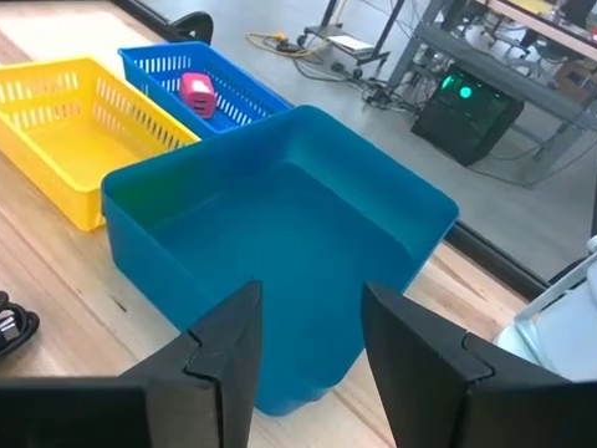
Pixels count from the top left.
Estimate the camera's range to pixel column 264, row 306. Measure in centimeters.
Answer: Maybe 30.6 cm.
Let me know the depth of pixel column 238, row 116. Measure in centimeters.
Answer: Somewhere near 46.1 cm.
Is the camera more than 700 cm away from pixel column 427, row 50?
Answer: nope
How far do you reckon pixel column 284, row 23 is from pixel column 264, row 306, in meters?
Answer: Around 3.608 m, point to point.
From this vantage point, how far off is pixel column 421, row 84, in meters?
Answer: I'd estimate 3.019 m.
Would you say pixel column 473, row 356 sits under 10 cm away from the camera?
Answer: yep
